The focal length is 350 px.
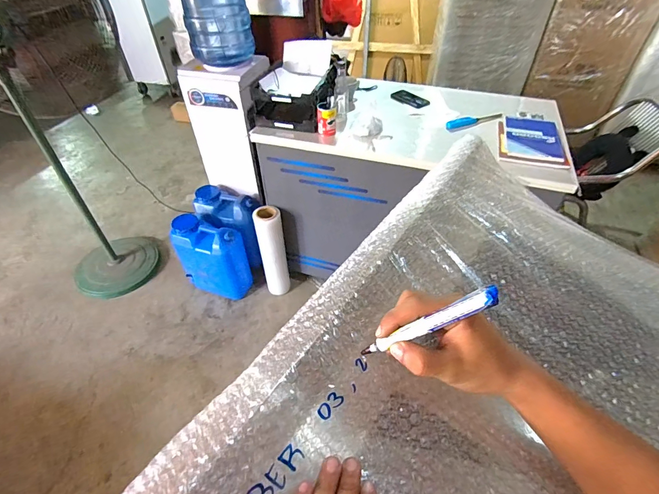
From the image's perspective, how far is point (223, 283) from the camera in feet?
5.593

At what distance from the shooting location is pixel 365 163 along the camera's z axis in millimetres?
1252

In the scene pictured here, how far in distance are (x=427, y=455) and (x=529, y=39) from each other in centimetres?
265.7

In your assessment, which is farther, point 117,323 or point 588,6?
point 588,6

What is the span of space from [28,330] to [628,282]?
7.236 ft

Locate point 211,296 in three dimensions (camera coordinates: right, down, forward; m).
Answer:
(-0.616, 0.257, 1.825)

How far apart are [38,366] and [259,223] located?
114.4 cm

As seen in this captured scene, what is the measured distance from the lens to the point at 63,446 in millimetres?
1344

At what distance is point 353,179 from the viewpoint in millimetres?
1312

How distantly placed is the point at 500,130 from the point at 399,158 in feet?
1.299

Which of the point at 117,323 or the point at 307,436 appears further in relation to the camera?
the point at 117,323

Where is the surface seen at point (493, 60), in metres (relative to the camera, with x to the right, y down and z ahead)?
(1.076, -1.226, 2.300)

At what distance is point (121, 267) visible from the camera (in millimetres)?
1871

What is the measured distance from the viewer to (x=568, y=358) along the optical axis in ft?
1.287

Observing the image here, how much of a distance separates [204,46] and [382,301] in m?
1.383

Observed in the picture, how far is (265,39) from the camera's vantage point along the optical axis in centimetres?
184.8

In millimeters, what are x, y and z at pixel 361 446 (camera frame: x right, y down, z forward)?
(28, 172, 302)

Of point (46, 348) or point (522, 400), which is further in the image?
point (46, 348)

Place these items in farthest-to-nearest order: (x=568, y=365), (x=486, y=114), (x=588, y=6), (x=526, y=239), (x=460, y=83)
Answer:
(x=460, y=83)
(x=588, y=6)
(x=486, y=114)
(x=526, y=239)
(x=568, y=365)

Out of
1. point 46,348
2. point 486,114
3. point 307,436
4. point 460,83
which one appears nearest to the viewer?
point 307,436

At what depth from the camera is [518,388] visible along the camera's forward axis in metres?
0.311

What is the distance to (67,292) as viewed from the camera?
182.1cm

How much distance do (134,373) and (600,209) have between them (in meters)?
2.831
